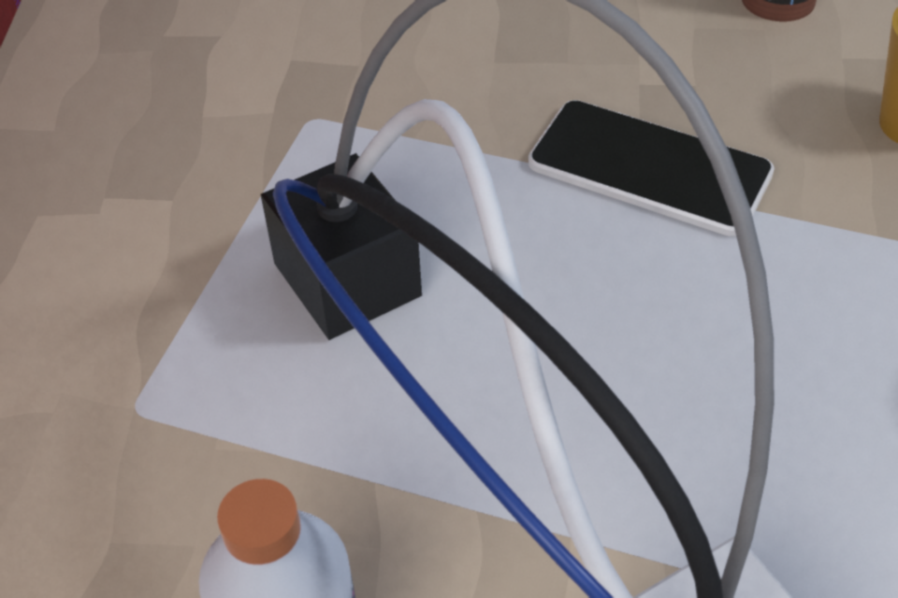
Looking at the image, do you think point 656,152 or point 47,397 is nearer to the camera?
point 47,397

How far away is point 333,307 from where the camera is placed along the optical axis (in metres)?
0.706

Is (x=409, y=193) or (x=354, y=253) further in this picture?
(x=409, y=193)

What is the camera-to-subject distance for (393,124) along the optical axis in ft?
2.093

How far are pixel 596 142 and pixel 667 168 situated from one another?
0.051m

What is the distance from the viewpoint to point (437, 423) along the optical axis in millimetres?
463

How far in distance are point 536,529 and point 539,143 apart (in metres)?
0.422

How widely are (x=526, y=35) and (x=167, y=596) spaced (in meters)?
0.484

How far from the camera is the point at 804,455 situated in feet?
2.188

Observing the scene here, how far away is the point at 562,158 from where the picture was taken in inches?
31.84

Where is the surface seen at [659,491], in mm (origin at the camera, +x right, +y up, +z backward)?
(76, -69, -449)

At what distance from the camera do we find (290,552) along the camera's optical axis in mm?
480

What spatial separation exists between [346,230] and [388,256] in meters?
0.028

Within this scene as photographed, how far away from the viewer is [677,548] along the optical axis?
2.077 ft

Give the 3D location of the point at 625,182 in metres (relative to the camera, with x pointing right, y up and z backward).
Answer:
(0.112, 0.074, -0.793)

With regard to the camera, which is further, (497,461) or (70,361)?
(70,361)

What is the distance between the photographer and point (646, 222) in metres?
0.781
